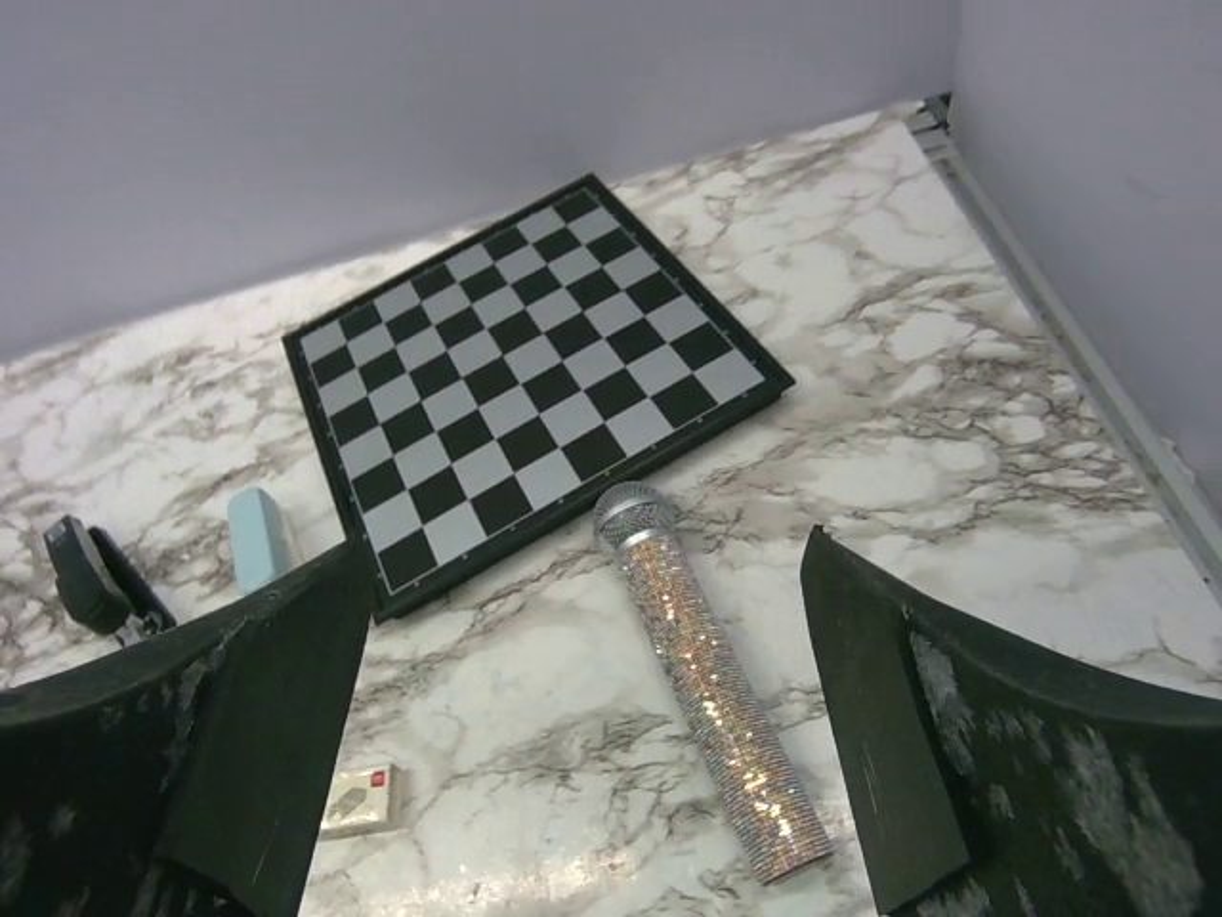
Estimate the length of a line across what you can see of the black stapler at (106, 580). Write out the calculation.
Real size ≈ 5.7 cm
Opposite edges: (67, 612), (129, 562)
Apparent size = √((129 - 67)² + (612 - 562)²) = 80 px
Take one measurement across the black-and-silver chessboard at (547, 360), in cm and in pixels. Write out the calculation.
Real size ≈ 31.3 cm
Opposite edges: (329, 484), (693, 278)
Apparent size = √((693 - 329)² + (484 - 278)²) = 418 px
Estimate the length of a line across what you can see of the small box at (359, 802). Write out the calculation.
Real size ≈ 3.4 cm
Opposite edges: (354, 770), (364, 832)
Apparent size = √((364 - 354)² + (832 - 770)²) = 63 px
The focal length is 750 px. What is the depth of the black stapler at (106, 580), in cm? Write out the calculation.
Distance = focal length · real size / apparent size = 750 · 5.7 / 80 = 53.4 cm
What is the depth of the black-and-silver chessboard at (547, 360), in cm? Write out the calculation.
Distance = focal length · real size / apparent size = 750 · 31.3 / 418 = 56.2 cm
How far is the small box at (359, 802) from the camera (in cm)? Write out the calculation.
Distance = focal length · real size / apparent size = 750 · 3.4 / 63 = 40.5 cm
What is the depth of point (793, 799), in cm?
35.3
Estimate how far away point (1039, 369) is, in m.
0.49
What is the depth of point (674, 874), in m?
0.38
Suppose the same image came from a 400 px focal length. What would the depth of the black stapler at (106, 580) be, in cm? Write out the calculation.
Distance = focal length · real size / apparent size = 400 · 5.7 / 80 = 28.5 cm
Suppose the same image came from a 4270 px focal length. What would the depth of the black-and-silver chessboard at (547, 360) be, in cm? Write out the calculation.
Distance = focal length · real size / apparent size = 4270 · 31.3 / 418 = 319.7 cm
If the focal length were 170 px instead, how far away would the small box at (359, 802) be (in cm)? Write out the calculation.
Distance = focal length · real size / apparent size = 170 · 3.4 / 63 = 9.2 cm
